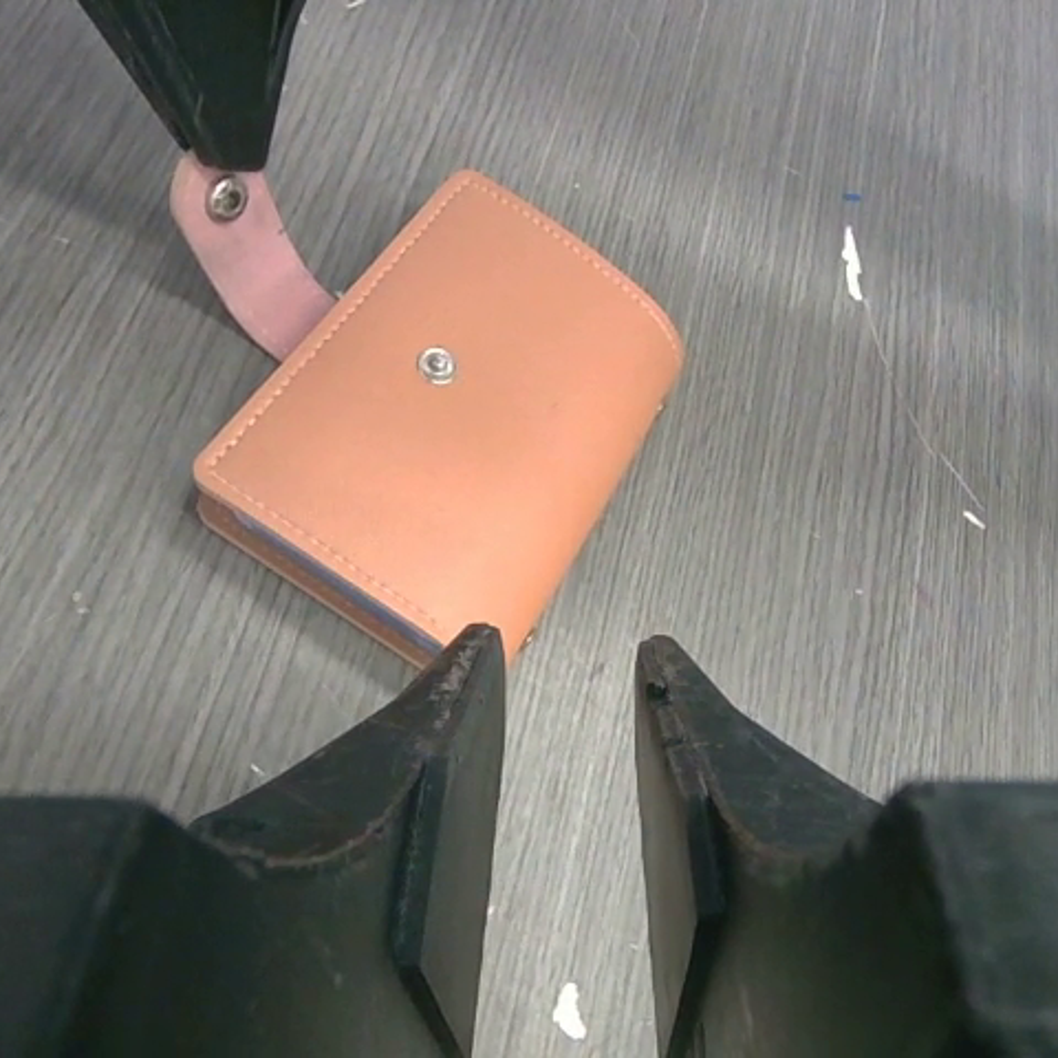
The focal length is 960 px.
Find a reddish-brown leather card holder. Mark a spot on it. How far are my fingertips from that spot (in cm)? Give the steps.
Where the fingertips would meet: at (565, 649), depth ≈ 14.9 cm
Reddish-brown leather card holder: at (408, 474), depth ≈ 20.0 cm
Forward = object depth − fingertip depth = 20.0 − 14.9 = 5.1 cm
Right of the fingertips ≈ -3.4 cm
Down from the fingertips ≈ -3.0 cm
Straight-line distance = √(forward² + right² + down²) = √(5.1² + (-3.4)² + (-3.0)²) = 6.8 cm
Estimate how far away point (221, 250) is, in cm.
20.4
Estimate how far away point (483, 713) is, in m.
0.118
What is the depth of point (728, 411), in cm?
26.8
